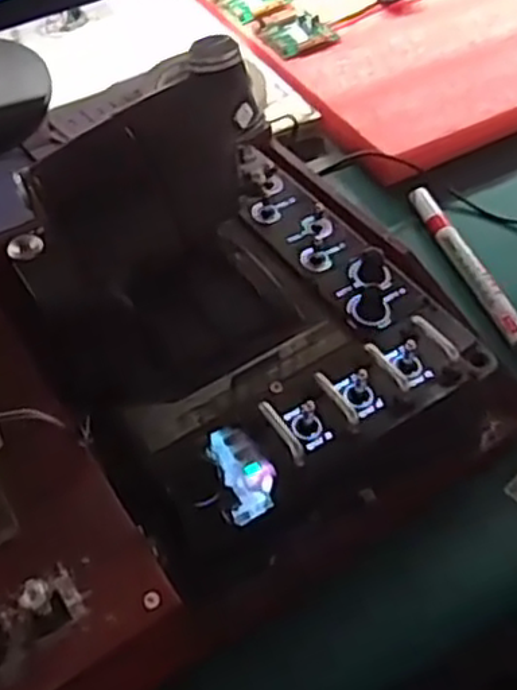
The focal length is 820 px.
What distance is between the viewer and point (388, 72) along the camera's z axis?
659 mm

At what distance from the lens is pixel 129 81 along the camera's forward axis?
64.4 centimetres

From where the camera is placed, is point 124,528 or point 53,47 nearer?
point 124,528

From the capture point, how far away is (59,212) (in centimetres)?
43.6

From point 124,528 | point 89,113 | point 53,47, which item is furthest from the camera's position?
point 53,47

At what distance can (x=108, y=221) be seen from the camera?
1.455ft

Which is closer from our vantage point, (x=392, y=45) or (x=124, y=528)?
(x=124, y=528)

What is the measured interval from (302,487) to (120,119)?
214 mm

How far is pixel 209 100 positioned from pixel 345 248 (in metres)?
0.12

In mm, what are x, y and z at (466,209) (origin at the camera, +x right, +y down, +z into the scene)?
(149, -100, 601)

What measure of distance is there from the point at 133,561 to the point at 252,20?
1.686 feet

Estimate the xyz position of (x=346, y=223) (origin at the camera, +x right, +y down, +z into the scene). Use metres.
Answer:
(0.053, -0.075, 0.500)

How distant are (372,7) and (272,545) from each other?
1.668 ft

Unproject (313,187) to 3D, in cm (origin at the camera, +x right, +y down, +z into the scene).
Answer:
(3.5, -10.2, 52.3)

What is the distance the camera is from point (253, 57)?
675 millimetres

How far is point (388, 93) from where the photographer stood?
64.5cm

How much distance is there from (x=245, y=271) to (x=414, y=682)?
1.400 ft

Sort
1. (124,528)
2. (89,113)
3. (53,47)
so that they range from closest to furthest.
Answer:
(124,528) < (89,113) < (53,47)

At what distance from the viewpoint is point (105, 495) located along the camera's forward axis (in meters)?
0.38

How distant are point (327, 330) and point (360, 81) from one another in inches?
11.51

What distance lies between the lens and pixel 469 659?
0.72 metres

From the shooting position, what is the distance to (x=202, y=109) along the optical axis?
1.455ft
